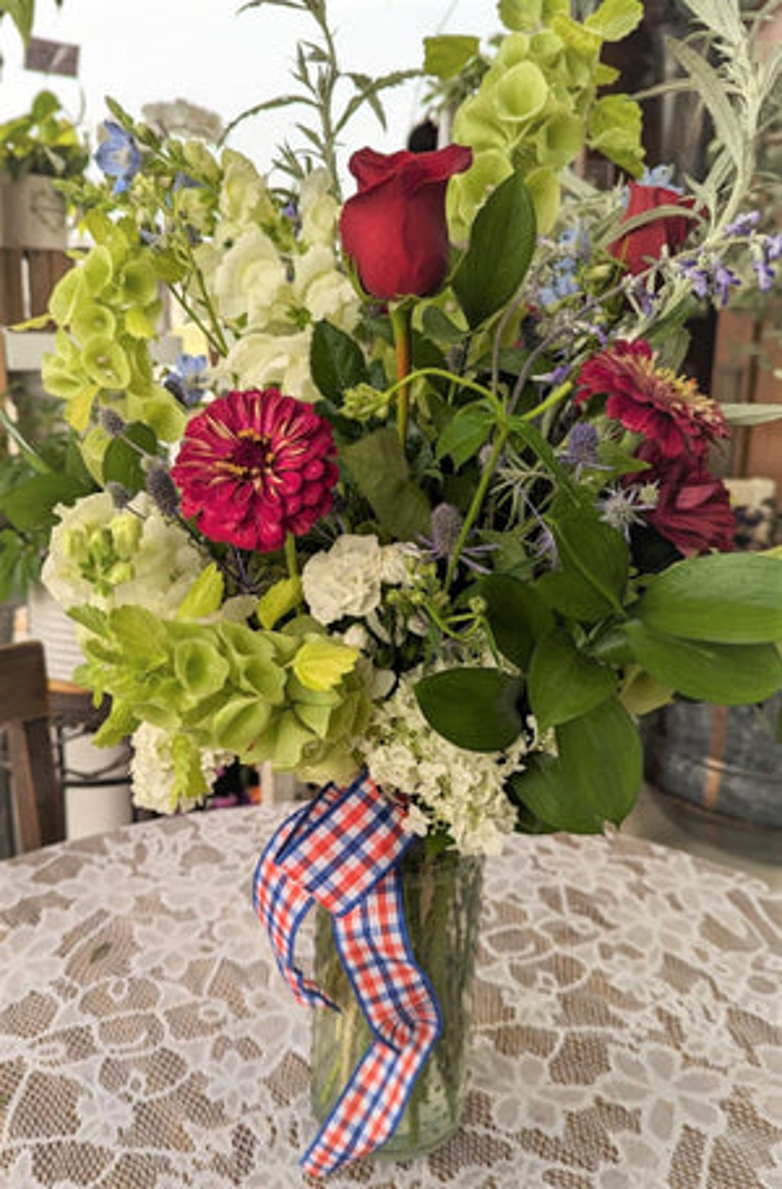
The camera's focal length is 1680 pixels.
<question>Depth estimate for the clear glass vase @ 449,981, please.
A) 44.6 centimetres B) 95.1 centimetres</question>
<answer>B) 95.1 centimetres</answer>
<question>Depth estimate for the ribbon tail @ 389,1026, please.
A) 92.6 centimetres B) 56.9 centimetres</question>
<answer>A) 92.6 centimetres</answer>
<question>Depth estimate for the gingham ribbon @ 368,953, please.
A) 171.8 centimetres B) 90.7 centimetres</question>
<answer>B) 90.7 centimetres</answer>
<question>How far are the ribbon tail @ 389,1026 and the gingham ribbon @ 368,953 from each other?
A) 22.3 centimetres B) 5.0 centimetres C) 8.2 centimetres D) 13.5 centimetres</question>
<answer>B) 5.0 centimetres</answer>
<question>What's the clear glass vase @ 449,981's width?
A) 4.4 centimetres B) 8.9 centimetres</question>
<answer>B) 8.9 centimetres</answer>
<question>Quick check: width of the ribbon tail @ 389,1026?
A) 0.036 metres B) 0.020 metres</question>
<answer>A) 0.036 metres</answer>
